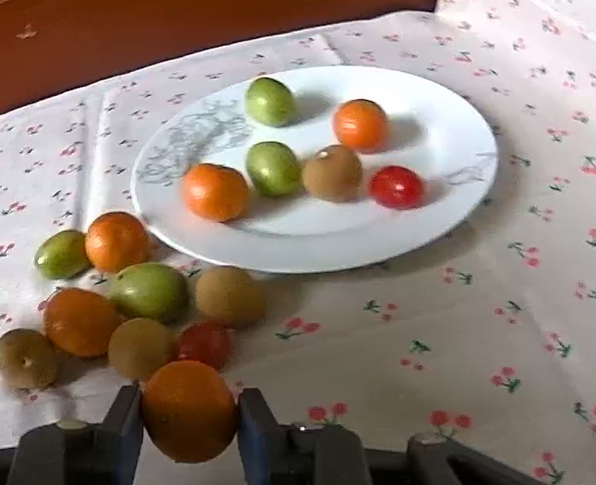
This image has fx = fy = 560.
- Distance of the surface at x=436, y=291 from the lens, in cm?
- Estimated at 23.7 cm.
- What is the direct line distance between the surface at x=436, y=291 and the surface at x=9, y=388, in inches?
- The distance is about 7.7 in.
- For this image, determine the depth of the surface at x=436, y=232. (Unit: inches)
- Close to 9.7 in.
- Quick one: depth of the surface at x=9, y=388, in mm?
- Around 221 mm.
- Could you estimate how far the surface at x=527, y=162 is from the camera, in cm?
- I'd estimate 30.4 cm.
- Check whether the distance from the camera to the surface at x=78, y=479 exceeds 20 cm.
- no
